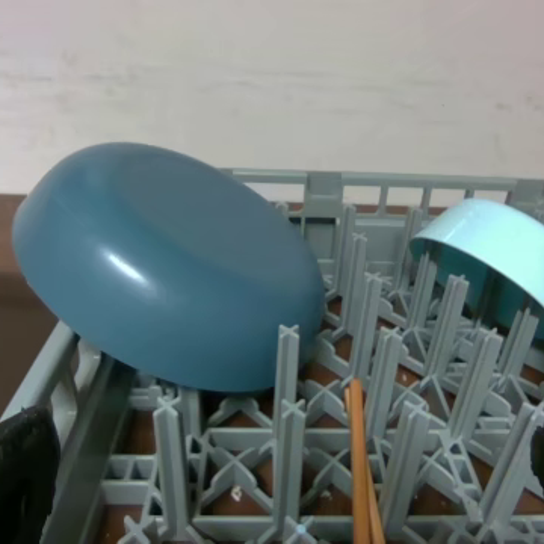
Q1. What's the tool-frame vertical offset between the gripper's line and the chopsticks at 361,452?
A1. down: 0.127 m

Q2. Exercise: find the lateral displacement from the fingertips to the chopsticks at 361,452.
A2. right: 0.039 m

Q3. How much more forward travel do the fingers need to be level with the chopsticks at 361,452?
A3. ~0.126 m

